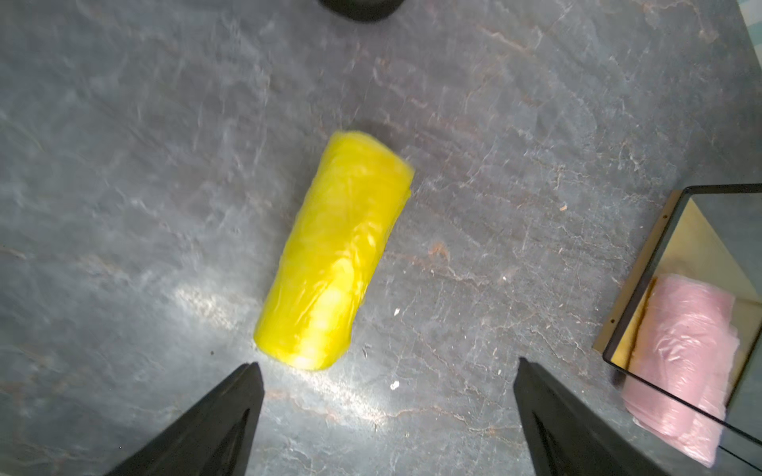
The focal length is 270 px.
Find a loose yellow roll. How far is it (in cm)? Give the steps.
Pixel: (336, 252)
Edges: (290, 234), (375, 269)
Size in pixels = √((375 − 290)² + (269 − 234)²) = 92 px
Real size ≈ 5.5 cm
Depth = focal length × real size / size in pixels = 270 × 5.5 / 92 = 16.1 cm
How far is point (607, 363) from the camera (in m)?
0.30
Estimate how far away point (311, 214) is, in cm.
15.6
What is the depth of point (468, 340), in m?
0.24
